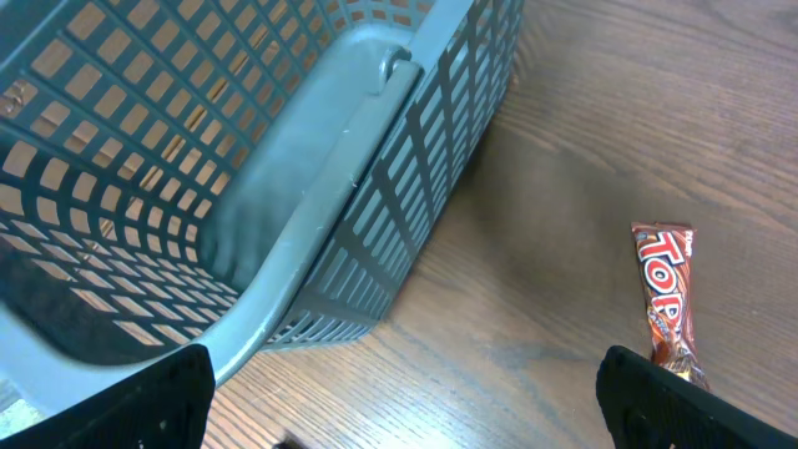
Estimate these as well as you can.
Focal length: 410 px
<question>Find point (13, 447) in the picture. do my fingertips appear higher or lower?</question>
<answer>higher</answer>
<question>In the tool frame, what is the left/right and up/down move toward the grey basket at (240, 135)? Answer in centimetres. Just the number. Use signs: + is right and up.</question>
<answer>-18, -3</answer>
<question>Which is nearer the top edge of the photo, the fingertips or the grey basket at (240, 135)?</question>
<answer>the grey basket at (240, 135)</answer>
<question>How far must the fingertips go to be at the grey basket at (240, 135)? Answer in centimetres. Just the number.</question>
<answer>41</answer>
